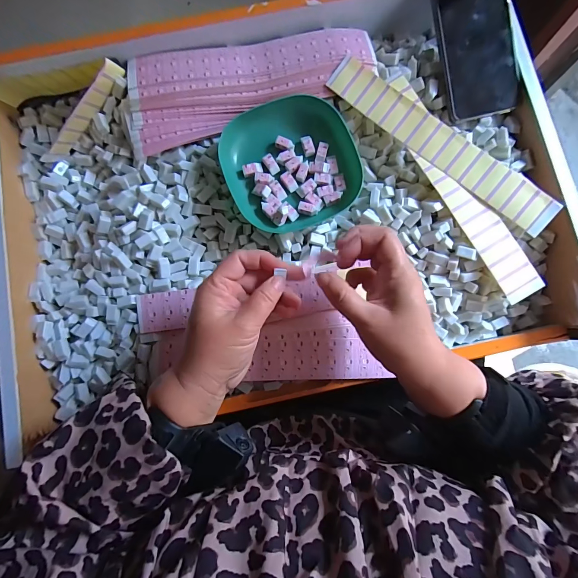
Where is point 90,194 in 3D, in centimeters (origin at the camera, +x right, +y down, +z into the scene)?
(-23.2, -11.1, 38.2)

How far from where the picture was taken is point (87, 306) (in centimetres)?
33.8

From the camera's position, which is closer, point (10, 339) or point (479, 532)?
point (479, 532)

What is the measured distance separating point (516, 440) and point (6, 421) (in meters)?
0.42

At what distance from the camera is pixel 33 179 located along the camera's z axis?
0.37 metres

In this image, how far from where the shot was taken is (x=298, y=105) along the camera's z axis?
34.5cm

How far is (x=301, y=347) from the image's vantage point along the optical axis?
0.34 metres

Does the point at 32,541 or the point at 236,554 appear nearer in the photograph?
the point at 236,554

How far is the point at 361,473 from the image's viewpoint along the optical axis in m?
0.23

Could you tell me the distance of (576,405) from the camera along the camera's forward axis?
9.11 inches

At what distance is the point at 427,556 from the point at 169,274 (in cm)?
30.7

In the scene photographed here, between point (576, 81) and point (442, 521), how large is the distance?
54.69 inches

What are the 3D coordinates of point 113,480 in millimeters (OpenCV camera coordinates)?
(-122, 133, 227)

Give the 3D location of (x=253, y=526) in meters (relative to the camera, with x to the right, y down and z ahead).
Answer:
(-0.022, 0.146, 0.200)

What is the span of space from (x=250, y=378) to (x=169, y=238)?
173 mm

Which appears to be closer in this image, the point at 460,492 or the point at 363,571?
the point at 363,571

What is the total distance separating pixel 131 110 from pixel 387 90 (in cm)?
27.3

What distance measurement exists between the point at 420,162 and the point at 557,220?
152 millimetres

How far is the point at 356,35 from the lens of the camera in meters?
0.36

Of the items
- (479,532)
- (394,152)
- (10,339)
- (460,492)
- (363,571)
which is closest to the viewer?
(363,571)

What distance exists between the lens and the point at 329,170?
1.161ft

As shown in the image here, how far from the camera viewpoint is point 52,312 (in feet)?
1.12

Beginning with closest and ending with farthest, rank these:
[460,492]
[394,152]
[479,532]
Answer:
[479,532]
[460,492]
[394,152]
